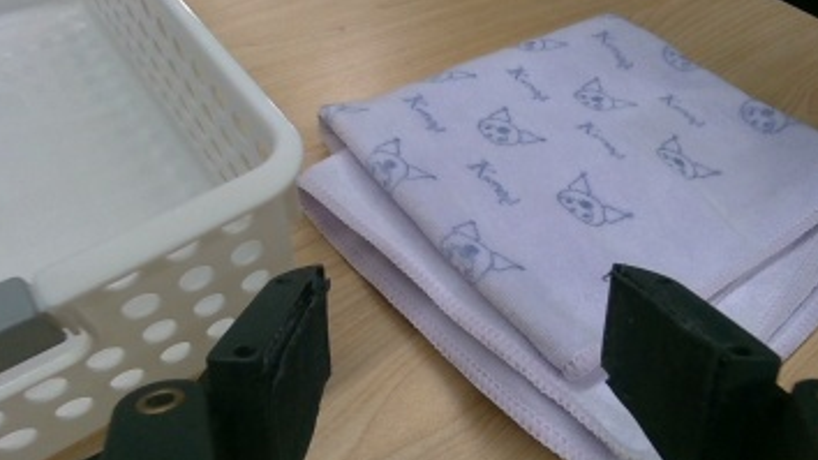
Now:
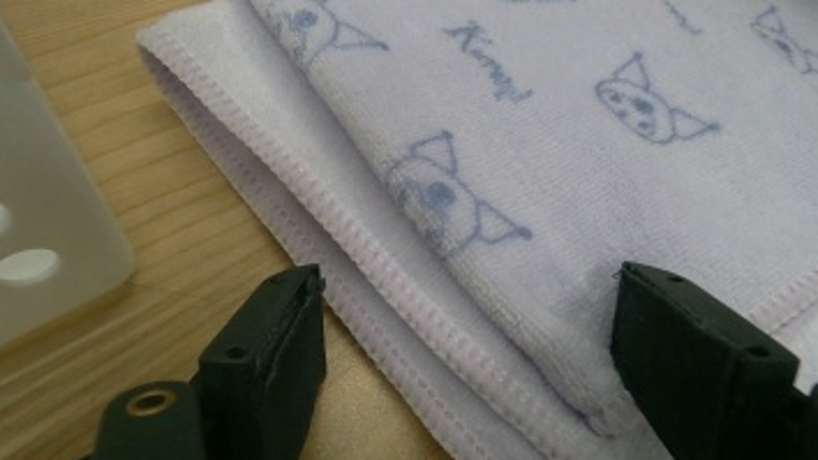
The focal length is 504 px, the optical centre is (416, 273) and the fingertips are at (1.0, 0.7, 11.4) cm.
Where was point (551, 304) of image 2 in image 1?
[537, 303]
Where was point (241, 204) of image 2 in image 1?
[352, 271]
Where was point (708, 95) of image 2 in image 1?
[626, 196]
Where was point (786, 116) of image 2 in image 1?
[676, 202]
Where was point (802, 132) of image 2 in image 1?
[685, 216]
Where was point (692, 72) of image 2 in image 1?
[617, 182]
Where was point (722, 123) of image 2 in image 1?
[634, 212]
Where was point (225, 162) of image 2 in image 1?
[341, 247]
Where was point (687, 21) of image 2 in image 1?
[615, 150]
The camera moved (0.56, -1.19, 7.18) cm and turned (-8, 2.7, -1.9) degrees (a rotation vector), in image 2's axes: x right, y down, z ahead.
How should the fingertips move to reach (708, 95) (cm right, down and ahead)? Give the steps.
Same point in image 1: (626, 196)
Lens distortion: small
Without the rotation = (626, 196) rotated by (8, -2.7, 1.9) degrees = (608, 131)
Parallax in x = 608 - 708 = -100 px
Pixels from centre = 608 - 416 = 192 px
Depth = (focal length * move right - pixels from centre * move ahead) / parallax = (504 * 0.56 - 192 * 7.18) / (-100) = (282.24 - 1378.56) / (-100) = -1096.32 / (-100) = 11.0 cm
Right of the camera = (x - centre x) * depth / focal length = (708 - 416) * 11.0 / 504 = 6.4 cm
Down from the camera = (y - centre y) * depth / focal length = (95 - 273) * 11.0 / 504 = -3.9 cm
From the fingertips = (right, down, depth) - fingertips = (6.4, -3.9, 11.0) - (1.0, 0.7, 11.4) = (5.4, -4.6, -0.4) cm
If I closed now, would that point be between the fingertips? no
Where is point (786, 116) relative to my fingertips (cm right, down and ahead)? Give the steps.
Same point in image 1: (676, 202)
Lens distortion: small
Without the rotation = (676, 202) rotated by (8, -2.7, 1.9) degrees = (657, 139)
Parallax in x = 657 - 786 = -129 px
Pixels from centre = 657 - 416 = 241 px
Depth = (focal length * move right - pixels from centre * move ahead) / parallax = (504 * 0.56 - 241 * 7.18) / (-129) = (282.24 - 1730.38) / (-129) = -1448.14 / (-129) = 11.2 cm
Right of the camera = (x - centre x) * depth / focal length = (786 - 416) * 11.2 / 504 = 8.2 cm
Down from the camera = (y - centre y) * depth / focal length = (116 - 273) * 11.2 / 504 = -3.5 cm
From the fingertips = (right, down, depth) - fingertips = (8.2, -3.5, 11.2) - (1.0, 0.7, 11.4) = (7.2, -4.2, -0.2) cm
If I closed now, would that point be between the fingertips? no
